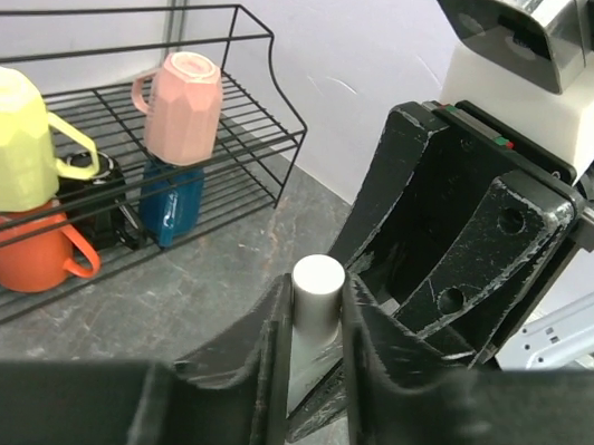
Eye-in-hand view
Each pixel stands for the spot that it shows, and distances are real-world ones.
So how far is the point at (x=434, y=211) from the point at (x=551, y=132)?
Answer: 50 millimeters
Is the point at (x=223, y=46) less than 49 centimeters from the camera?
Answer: no
